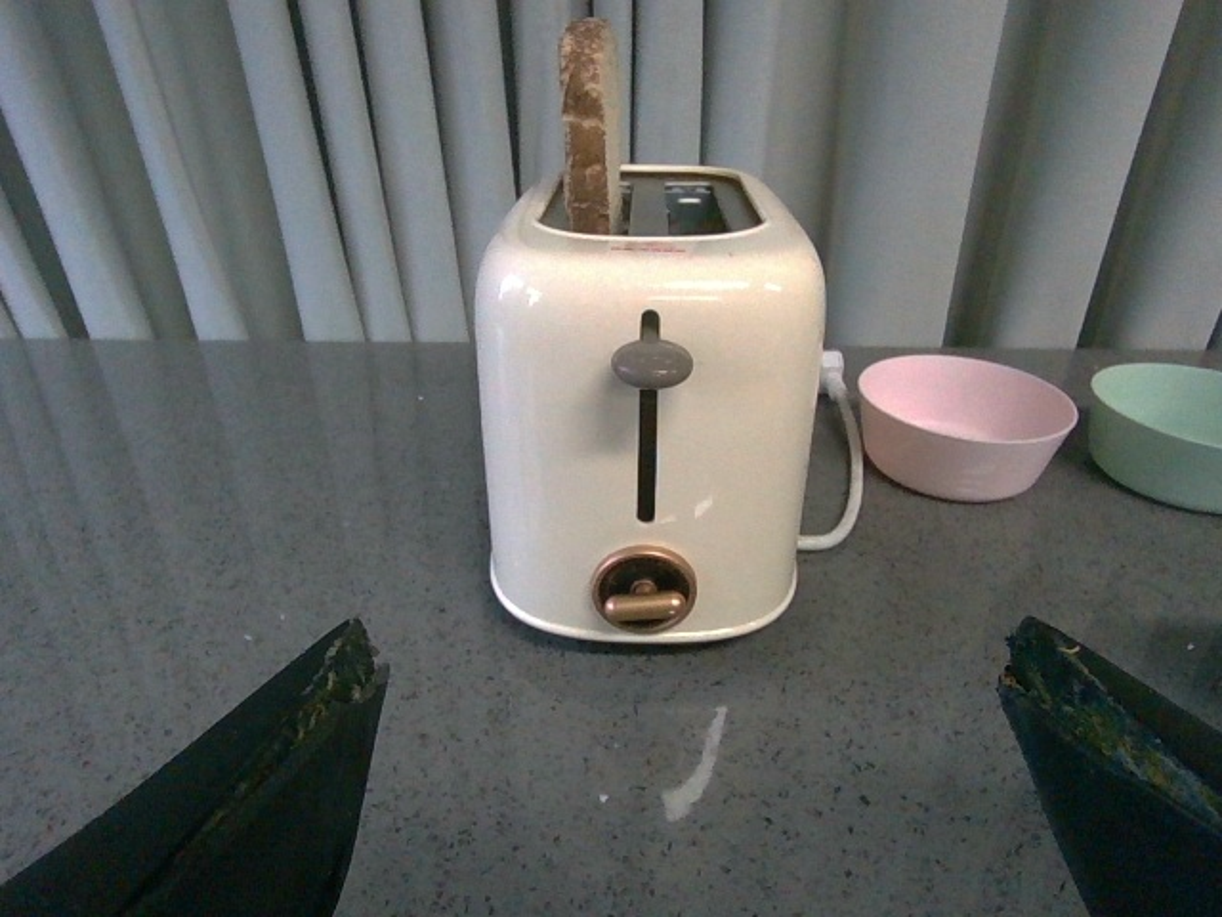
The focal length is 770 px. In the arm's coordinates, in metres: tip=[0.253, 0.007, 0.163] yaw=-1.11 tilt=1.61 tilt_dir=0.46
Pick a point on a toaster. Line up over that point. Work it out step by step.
Toaster: at (650, 402)
Going straight down, the gripper lands: below the picture
Gap right in the picture ≈ 0.005 m
Gap up in the picture ≈ 0.153 m
Picture right, in the arm's axes = (cos(yaw), sin(yaw)) = (cos(-1.11), sin(-1.11)) = (0.445, -0.896)
Picture up, in the arm's axes = (-sin(yaw), cos(yaw)) = (0.896, 0.445)
Move = gap right * picture right + gap up * picture up = 0.005 * (0.445, -0.896) + 0.153 * (0.896, 0.445) = (0.139, 0.064) m
New position = tip + move = (0.253, 0.007) + (0.139, 0.064) = (0.392, 0.071) m
Length of the move = sqrt(0.139^2 + 0.064^2) = 0.153 m
Already lined up (within 0.02 m)? 0.153 >= 0.02, so no
